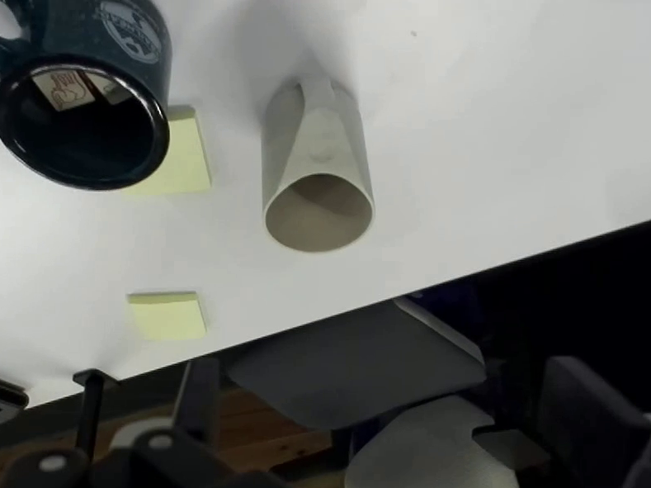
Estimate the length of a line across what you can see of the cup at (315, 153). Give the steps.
Real size ≈ 12.4 cm
Edges: (312, 78), (320, 251)
Size in pixels = √((320 - 312)² + (251 - 78)²) = 173 px
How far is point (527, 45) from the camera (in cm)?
42.9
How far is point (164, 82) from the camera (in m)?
0.376
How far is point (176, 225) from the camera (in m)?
0.579
